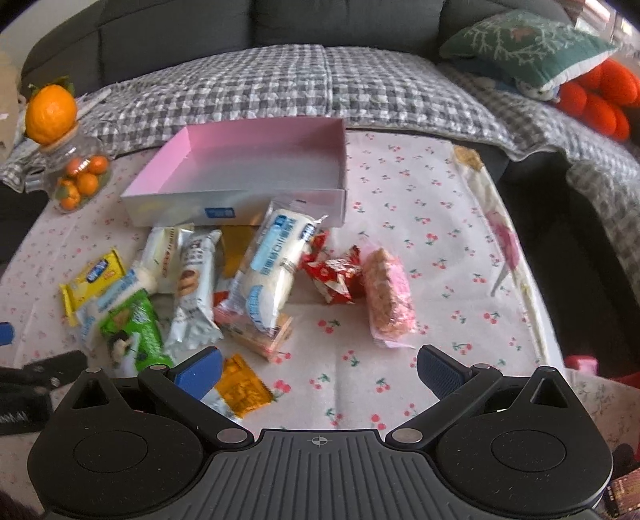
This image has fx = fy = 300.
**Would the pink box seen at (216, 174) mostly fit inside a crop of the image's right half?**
no

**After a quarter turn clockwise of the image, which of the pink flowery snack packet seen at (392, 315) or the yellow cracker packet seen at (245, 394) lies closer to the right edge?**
the pink flowery snack packet

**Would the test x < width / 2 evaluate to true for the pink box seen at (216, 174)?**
yes

